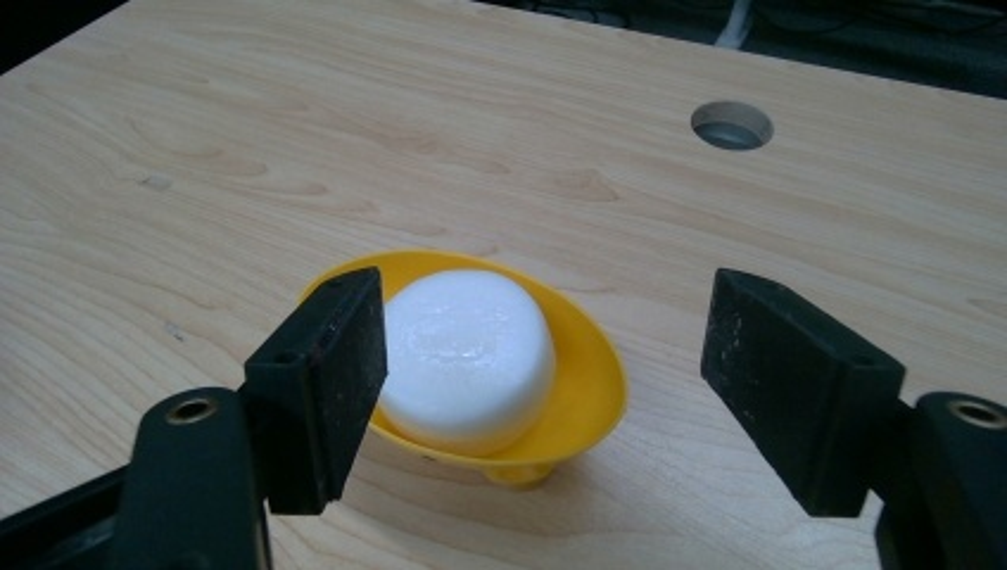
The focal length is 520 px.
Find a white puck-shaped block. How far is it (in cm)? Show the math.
Pixel: (466, 328)
Edges: (464, 452), (473, 272)
Apparent span = √((473 − 464)² + (452 − 272)²) = 180 px
Actual span ≈ 6.4 cm
Distance = focal length × actual span ÷ apparent span = 520 × 6.4 ÷ 180 = 18.5 cm
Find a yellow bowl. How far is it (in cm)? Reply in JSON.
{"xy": [585, 407], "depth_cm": 17.9}
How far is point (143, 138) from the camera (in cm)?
35.8
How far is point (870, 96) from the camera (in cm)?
33.6
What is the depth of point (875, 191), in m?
0.29
